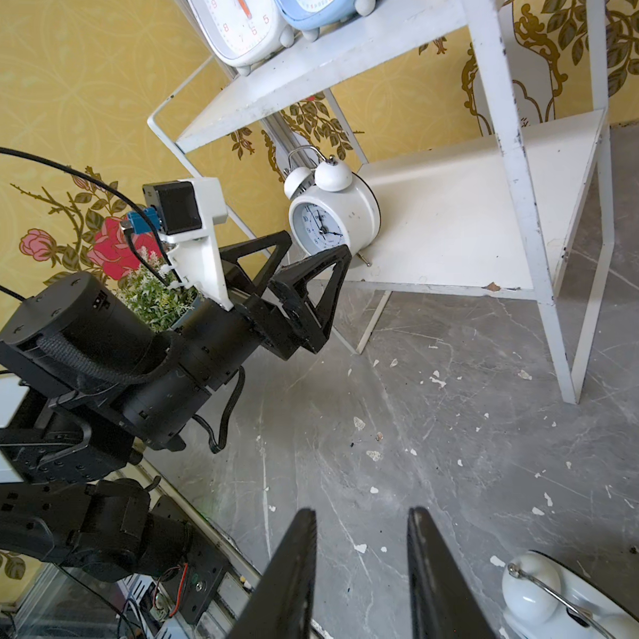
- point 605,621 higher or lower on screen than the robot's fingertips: lower
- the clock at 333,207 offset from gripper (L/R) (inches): left: 0.8
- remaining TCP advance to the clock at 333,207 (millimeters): 274
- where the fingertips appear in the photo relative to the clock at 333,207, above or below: below
